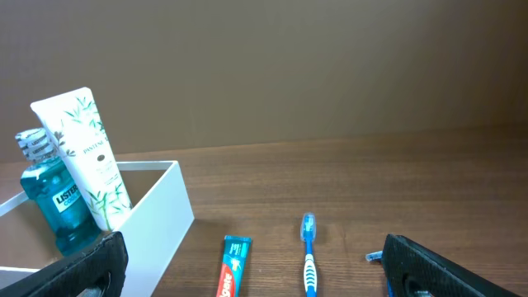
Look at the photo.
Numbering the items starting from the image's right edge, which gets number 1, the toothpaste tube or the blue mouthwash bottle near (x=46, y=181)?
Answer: the toothpaste tube
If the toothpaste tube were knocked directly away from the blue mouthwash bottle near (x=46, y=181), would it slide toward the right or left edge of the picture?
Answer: right
